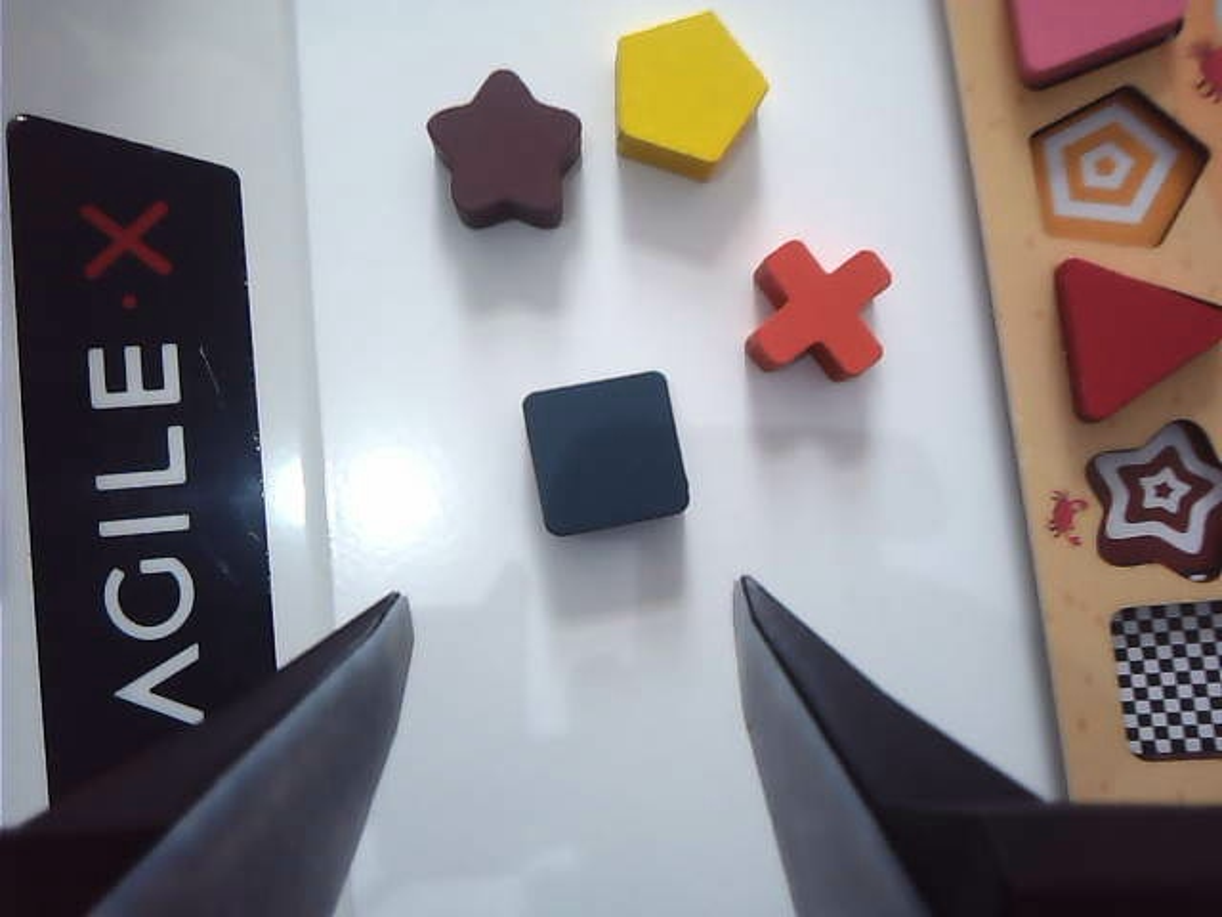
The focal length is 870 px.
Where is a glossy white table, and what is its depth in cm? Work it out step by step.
Location: (478, 765)
Endpoints: (327, 470), (1004, 433)
Size in the image = √((1004 − 327)² + (470 − 433)²) = 678 px
True size ≈ 16.3 cm
Depth = focal length × true size ÷ size in the image = 870 × 16.3 ÷ 678 = 20.9 cm
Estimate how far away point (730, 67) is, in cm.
20.4
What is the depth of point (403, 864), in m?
0.195
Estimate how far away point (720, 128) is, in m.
0.203
